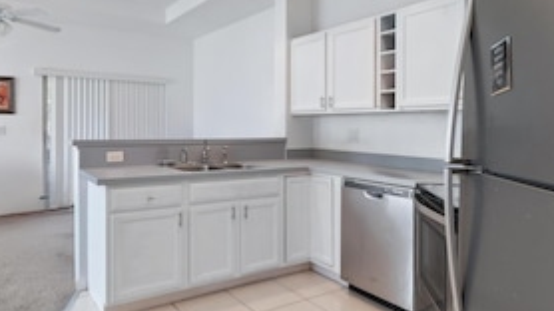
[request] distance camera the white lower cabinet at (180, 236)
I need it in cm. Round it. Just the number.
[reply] 309
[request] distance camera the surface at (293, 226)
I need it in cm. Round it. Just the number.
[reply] 355
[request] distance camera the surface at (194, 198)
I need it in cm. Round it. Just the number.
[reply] 312
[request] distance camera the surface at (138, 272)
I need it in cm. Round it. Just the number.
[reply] 297
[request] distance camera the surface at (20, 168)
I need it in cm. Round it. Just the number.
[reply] 533
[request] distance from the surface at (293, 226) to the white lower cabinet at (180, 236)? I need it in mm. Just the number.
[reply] 921
